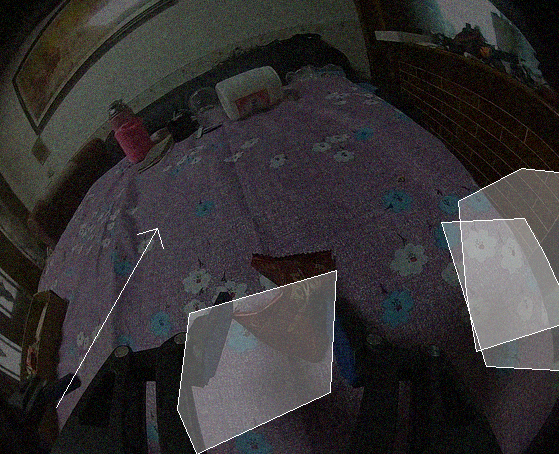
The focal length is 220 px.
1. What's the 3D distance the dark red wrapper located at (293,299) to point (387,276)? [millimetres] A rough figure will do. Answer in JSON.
{"estimate_mm": 64}
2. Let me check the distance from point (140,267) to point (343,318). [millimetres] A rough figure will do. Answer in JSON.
{"estimate_mm": 208}
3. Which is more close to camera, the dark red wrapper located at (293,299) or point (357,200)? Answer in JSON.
{"estimate": "dark red wrapper located at (293,299)"}
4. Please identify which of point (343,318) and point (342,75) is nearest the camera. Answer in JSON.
{"estimate": "point (343,318)"}
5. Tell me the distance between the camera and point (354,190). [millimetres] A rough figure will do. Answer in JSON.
{"estimate_mm": 164}
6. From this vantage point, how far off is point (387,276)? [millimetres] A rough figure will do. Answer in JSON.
{"estimate_mm": 121}
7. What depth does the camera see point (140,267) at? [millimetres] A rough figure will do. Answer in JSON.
{"estimate_mm": 198}
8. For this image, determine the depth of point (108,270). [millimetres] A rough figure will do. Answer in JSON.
{"estimate_mm": 216}
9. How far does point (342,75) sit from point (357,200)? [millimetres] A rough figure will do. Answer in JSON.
{"estimate_mm": 1018}
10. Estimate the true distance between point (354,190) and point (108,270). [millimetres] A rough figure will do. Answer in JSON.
{"estimate_mm": 300}
